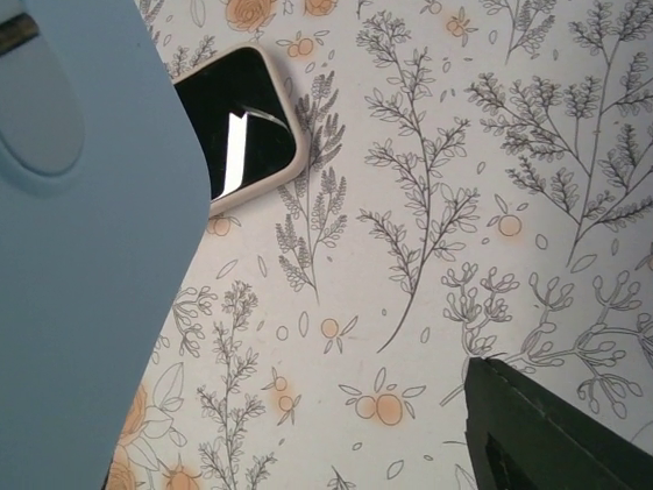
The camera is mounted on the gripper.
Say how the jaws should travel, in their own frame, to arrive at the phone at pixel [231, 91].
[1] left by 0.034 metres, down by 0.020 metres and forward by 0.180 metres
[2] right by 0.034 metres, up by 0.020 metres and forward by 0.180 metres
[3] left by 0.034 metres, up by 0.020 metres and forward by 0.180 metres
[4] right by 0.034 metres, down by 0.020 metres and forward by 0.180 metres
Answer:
3
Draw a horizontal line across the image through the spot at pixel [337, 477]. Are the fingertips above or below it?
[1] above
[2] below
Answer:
1
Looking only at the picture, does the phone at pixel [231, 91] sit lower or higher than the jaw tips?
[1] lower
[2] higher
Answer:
2
